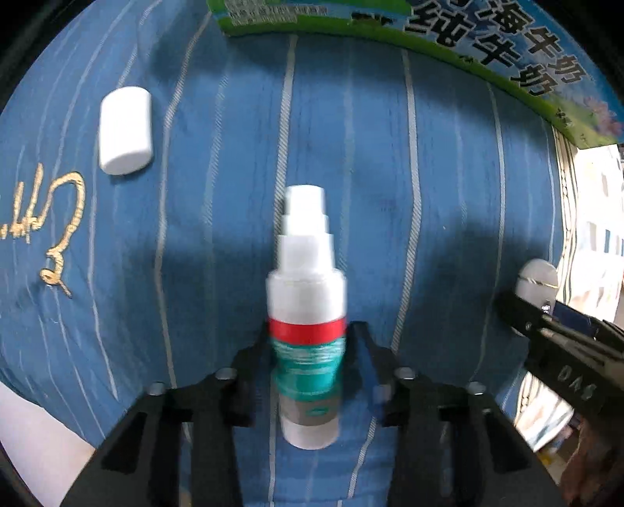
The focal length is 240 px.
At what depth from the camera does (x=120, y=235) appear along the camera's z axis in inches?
3.66

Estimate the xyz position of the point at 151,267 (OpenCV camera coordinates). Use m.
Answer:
(-0.080, 0.001, 0.098)

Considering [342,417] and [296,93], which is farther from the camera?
[342,417]

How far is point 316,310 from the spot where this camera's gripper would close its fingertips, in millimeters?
46

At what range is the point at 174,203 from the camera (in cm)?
9.3

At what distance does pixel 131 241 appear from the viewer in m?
0.094

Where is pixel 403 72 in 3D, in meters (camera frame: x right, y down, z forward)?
(0.046, -0.098, 0.087)

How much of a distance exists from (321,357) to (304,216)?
2.21 inches

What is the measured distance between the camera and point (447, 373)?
0.389ft

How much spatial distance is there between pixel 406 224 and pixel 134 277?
13.5 centimetres

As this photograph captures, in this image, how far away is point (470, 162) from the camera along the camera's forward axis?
0.312 ft

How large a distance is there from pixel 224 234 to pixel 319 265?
43 mm

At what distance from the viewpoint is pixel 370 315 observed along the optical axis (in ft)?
0.357

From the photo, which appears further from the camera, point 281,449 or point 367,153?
point 281,449

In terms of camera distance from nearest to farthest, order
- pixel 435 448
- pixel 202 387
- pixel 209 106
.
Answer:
pixel 435 448
pixel 202 387
pixel 209 106

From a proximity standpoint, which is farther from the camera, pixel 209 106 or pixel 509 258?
pixel 509 258

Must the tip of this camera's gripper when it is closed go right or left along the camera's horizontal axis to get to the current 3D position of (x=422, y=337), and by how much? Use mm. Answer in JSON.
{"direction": "right", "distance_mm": 57}

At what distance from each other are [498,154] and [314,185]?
0.108 metres

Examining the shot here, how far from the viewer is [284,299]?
0.089 meters

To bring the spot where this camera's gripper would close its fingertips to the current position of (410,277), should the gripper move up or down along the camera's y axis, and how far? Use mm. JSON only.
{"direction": "up", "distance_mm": 29}

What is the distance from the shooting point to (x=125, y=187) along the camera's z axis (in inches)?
3.53

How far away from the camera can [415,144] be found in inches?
3.71

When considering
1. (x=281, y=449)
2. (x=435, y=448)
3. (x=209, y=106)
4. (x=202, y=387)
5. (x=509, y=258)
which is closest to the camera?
(x=435, y=448)

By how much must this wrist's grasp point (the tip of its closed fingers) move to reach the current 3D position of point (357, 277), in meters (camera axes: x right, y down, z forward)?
(0.019, -0.029, -0.026)

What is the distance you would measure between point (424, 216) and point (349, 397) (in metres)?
0.105

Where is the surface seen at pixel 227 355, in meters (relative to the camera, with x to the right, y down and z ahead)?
(-0.043, 0.045, 0.108)

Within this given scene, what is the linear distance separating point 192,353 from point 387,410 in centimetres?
9.7
